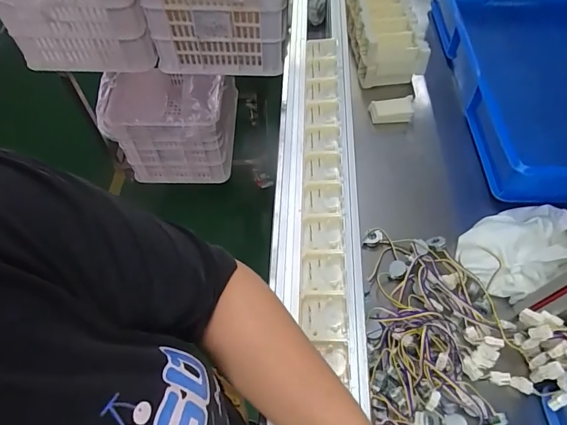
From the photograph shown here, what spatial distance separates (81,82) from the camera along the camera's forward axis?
1.262 m

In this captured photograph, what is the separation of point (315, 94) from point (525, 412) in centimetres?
52.7

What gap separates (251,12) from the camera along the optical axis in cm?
98.4

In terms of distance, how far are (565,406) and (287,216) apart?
391 mm

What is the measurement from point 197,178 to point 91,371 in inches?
53.30

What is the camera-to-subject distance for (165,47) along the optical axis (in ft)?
3.519

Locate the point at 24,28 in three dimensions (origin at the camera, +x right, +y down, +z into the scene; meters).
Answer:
(-0.643, -0.459, 0.983)

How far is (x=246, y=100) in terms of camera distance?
1847 millimetres

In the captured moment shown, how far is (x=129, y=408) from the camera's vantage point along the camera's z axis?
8.57 inches

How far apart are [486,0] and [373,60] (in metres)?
0.466

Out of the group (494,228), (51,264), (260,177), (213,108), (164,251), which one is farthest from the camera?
(260,177)

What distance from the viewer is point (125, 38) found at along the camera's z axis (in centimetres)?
103.8

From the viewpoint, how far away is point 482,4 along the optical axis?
99.5cm

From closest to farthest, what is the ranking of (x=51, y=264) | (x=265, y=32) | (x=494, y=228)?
(x=51, y=264), (x=494, y=228), (x=265, y=32)

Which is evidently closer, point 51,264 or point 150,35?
point 51,264

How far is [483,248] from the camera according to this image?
599mm

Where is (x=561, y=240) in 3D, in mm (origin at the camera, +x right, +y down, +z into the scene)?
(408, 41, 581)

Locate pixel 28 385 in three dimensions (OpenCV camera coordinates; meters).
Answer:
(-0.115, 0.078, 0.178)

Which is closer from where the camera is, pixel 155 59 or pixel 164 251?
pixel 164 251

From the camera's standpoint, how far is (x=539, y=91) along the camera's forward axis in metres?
0.894

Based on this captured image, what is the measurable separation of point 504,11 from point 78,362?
3.949 ft

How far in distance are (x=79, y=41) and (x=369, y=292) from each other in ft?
3.211

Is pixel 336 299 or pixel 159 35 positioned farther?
pixel 159 35
